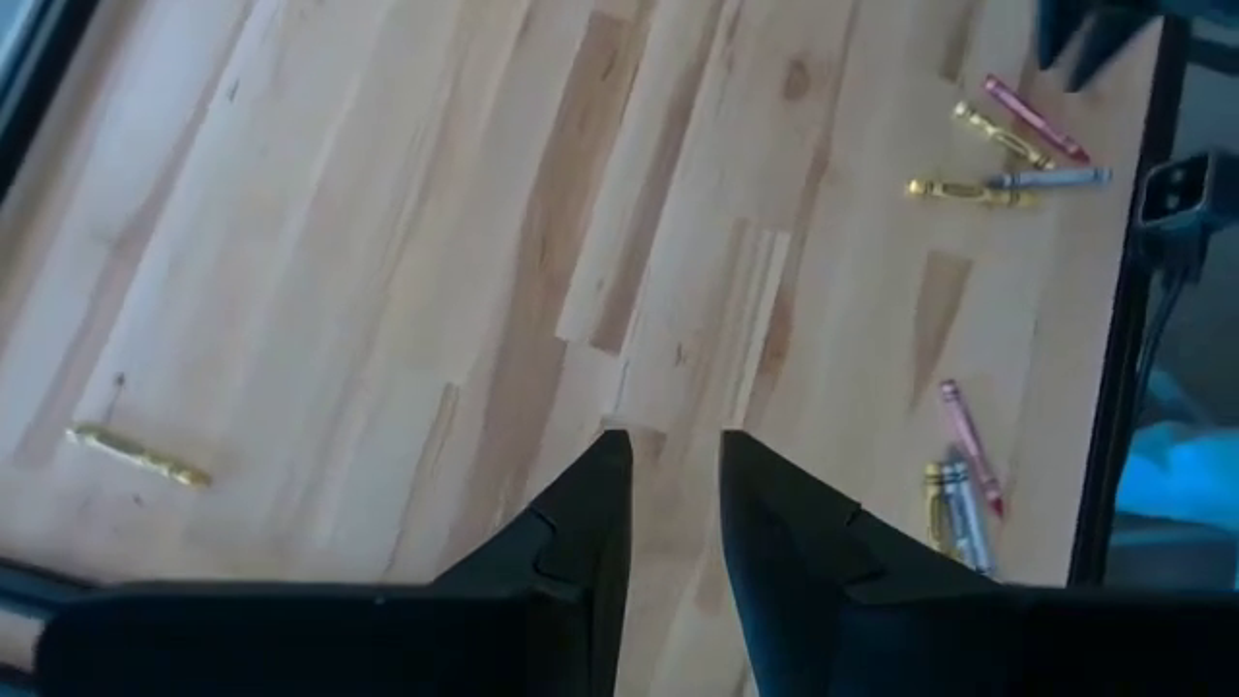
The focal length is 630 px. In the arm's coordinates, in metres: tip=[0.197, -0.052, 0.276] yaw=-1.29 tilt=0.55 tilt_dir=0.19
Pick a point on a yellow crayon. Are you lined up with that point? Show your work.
Yellow crayon: pixel (88, 434)
Spot straight below the gripper: (617, 473)
Offset right in the image ≈ -0.322 m
Offset up in the image ≈ 0.021 m
Image right, in the arm's axes = (cos(yaw), sin(yaw)) = (cos(-1.29), sin(-1.29)) = (0.277, -0.961)
Image up, in the arm's axes = (-sin(yaw), cos(yaw)) = (0.961, 0.277)
Move = offset right * image right + offset up * image up = -0.322 * (0.277, -0.961) + 0.021 * (0.961, 0.277) = (-0.069, 0.315) m
Goal = tip + move = (0.197, -0.052) + (-0.069, 0.315) = (0.128, 0.263) m
Length of the move = sqrt((-0.069)^2 + 0.315^2) = 0.322 m
Lined up (within 0.02 m)? 0.322 >= 0.02, so no
